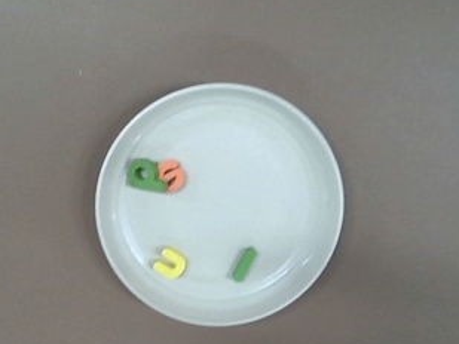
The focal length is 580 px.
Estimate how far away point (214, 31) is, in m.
0.447
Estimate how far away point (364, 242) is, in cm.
48.7
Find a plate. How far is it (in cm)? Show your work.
Position in the image: (245, 233)
Endpoints: (95, 204), (343, 204)
Span in the image = 343 - 95 = 248 px
Real span ≈ 20.0 cm
Distance = focal length × real span / span in the image = 580 × 20.0 / 248 = 46.8 cm
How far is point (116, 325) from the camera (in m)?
0.511
